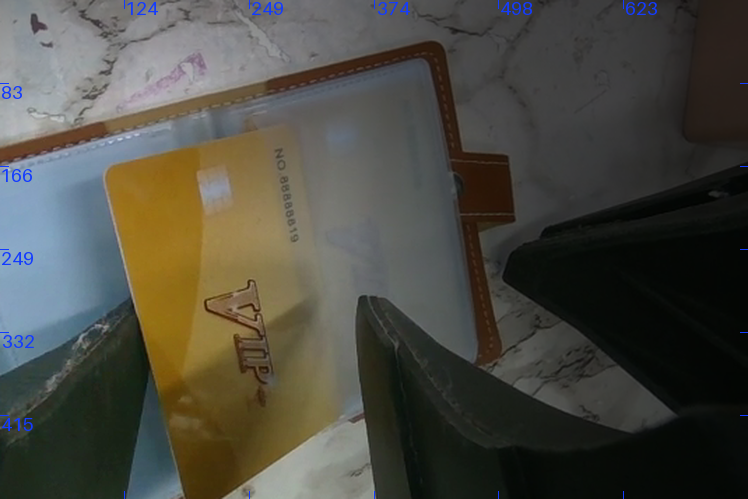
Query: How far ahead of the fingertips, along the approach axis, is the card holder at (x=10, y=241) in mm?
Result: 8 mm.
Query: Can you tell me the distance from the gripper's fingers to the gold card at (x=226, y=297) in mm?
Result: 9 mm.
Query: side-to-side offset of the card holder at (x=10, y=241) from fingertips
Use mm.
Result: Left 57 mm.
